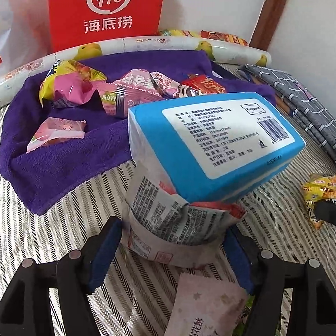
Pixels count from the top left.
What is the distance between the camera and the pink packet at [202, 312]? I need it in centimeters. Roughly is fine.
Around 8 centimeters.
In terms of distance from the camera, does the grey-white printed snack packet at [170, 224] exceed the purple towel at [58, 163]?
No.
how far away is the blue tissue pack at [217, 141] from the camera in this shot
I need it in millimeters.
Around 112 millimeters.
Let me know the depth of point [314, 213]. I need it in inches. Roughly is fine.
Around 5 inches.
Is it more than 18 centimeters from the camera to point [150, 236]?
No.
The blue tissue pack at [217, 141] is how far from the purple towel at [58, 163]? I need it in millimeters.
Around 121 millimeters.
